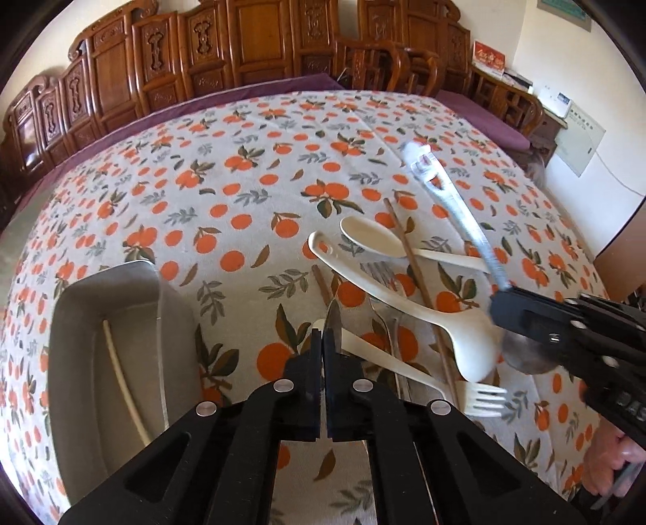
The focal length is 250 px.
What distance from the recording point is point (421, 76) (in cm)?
60.8

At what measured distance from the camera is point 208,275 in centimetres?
19.1

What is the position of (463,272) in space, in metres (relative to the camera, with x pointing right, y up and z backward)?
(0.130, 0.002, -0.203)

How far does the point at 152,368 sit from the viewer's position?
0.475 feet

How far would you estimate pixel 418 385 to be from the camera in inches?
5.97

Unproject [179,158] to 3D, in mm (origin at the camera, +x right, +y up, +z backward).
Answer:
(-209, 171, -291)

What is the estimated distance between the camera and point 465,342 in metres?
0.140

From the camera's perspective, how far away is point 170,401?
96 millimetres

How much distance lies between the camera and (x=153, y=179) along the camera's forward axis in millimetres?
265

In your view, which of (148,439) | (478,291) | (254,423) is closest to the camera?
(254,423)

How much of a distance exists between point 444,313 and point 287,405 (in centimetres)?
12.4

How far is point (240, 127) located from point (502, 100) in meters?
1.303

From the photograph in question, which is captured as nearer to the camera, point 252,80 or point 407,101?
point 407,101

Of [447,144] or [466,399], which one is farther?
[447,144]

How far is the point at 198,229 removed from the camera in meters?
0.217

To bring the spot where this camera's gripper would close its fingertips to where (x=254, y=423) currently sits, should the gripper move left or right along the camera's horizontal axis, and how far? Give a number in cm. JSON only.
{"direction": "left", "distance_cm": 1.9}

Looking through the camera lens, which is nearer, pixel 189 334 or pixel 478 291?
pixel 189 334

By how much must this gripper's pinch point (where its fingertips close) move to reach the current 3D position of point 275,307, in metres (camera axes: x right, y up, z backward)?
(-0.035, 0.010, -0.049)

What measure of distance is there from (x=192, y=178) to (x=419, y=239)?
0.885 ft

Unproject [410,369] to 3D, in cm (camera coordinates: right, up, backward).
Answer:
(5.9, -6.3, -15.0)

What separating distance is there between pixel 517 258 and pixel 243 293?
0.933 ft

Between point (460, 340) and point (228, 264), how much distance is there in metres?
0.185

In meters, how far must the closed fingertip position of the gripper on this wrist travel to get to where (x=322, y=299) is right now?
0.056

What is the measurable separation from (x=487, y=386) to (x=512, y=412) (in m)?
0.047

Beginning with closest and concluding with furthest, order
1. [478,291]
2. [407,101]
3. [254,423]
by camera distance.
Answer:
1. [254,423]
2. [478,291]
3. [407,101]

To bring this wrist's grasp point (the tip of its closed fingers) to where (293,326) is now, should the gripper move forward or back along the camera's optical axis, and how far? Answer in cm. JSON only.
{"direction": "forward", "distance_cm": 4.2}

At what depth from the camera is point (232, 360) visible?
0.514ft
